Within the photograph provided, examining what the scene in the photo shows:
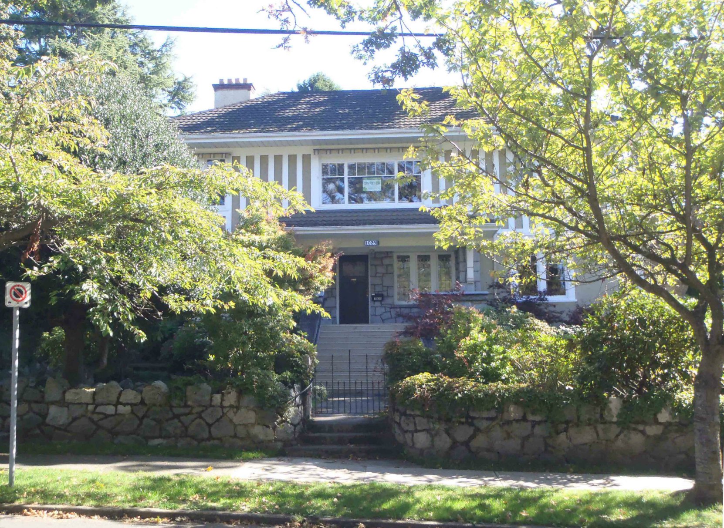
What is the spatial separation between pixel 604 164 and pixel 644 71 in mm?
1424

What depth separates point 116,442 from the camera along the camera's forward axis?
33.3 feet

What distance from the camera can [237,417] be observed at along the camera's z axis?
10141 mm

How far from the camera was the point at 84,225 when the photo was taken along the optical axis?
7441 millimetres

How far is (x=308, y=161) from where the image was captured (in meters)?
19.9

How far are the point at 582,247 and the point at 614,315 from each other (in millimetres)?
1771

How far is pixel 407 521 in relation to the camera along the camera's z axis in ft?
21.5

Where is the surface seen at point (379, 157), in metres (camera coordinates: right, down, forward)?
(0.55, -3.30, 19.78)

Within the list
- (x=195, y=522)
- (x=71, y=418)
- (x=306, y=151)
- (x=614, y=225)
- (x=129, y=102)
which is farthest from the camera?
(x=306, y=151)

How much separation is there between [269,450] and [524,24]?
7.12m

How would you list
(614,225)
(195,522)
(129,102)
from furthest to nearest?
(129,102) > (614,225) > (195,522)

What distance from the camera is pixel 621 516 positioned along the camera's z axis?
6.60 meters

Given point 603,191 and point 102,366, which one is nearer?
point 603,191

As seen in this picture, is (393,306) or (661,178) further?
(393,306)

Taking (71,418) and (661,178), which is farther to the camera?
(71,418)

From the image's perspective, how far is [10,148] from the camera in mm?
7512

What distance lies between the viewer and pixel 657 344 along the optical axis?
9336 mm

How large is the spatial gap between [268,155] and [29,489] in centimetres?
1391

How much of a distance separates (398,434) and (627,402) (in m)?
3.38

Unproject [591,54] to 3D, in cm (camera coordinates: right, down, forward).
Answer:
(270, -246, 750)

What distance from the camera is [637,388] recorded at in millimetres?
9539

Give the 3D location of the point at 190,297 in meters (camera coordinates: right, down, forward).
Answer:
(-3.02, 0.58, 11.27)

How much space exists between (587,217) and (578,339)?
2.31m
